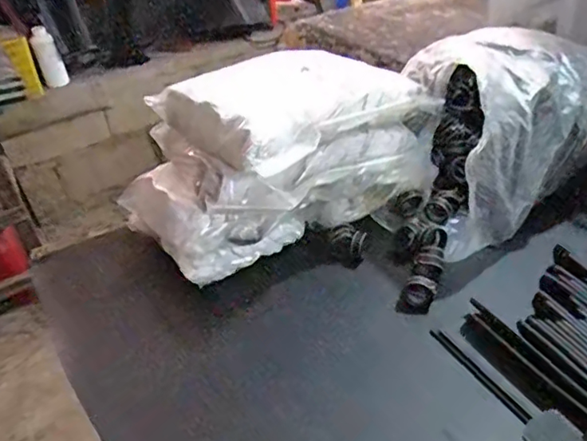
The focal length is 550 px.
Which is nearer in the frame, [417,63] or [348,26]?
[417,63]

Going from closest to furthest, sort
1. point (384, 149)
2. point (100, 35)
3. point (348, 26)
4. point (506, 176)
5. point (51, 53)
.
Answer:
point (506, 176), point (384, 149), point (348, 26), point (51, 53), point (100, 35)

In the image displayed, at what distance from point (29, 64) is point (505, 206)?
199.5 centimetres

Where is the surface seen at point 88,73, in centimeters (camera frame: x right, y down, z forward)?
(-83.8, -60.3, 223.9)

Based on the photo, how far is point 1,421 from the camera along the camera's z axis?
1.444 m

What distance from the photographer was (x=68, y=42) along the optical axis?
2061 mm

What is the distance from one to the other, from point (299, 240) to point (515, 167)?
25.5cm

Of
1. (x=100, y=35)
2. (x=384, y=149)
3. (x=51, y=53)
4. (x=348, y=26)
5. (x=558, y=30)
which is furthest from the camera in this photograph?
(x=100, y=35)

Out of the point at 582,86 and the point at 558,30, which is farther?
the point at 558,30

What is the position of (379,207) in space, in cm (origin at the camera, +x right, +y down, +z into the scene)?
(10.8, -1.7, 69.1)

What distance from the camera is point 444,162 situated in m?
0.689

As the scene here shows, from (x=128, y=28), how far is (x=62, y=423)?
1.834 meters

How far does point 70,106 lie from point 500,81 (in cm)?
209.5

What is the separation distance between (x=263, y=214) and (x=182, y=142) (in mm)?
140

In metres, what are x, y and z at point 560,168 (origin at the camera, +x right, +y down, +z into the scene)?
(0.305, -0.059, 0.625)

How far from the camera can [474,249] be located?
59.4 centimetres

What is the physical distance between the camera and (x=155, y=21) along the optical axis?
8.422 feet

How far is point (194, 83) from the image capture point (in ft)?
1.986

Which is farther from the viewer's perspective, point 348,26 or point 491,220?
point 348,26

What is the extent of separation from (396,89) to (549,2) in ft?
1.317

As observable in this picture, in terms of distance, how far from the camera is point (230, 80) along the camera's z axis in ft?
2.030

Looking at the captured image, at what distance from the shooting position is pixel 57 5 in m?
2.082

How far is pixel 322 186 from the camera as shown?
61.0 centimetres
